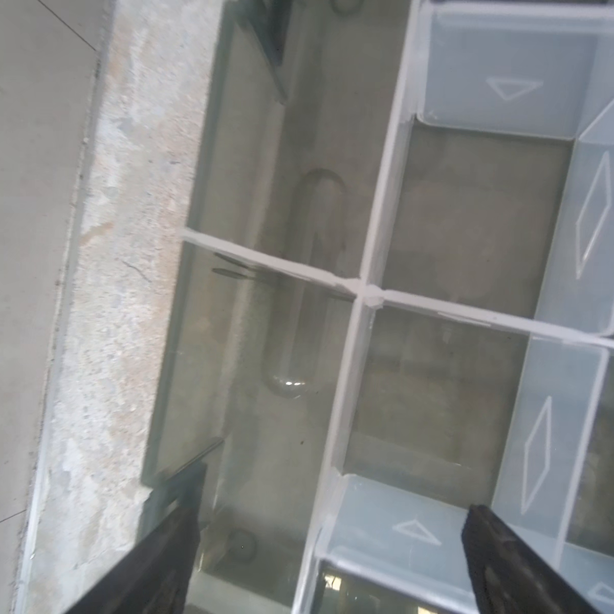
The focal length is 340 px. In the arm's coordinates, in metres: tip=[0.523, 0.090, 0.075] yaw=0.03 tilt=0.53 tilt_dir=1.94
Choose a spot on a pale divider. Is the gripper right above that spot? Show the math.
Pale divider: pixel (355, 382)
Spot straight below the gripper: (359, 444)
Gap right in the picture: about -0.001 m
Gap up in the picture: about 0.026 m
Picture right, in the arm's axes = (cos(yaw), sin(yaw)) = (cos(0.03), sin(0.03)) = (1.000, 0.030)
Picture up, in the arm's axes = (-sin(yaw), cos(yaw)) = (-0.030, 1.000)
Move = gap right * picture right + gap up * picture up = -0.001 * (1.000, 0.030) + 0.026 * (-0.030, 1.000) = (-0.002, 0.026) m
New position = tip + move = (0.523, 0.090) + (-0.002, 0.026) = (0.521, 0.116) m
Distance to move = sqrt((-0.002)^2 + 0.026^2) = 0.026 m
Lined up (within 0.02 m)? 0.026 >= 0.02, so no
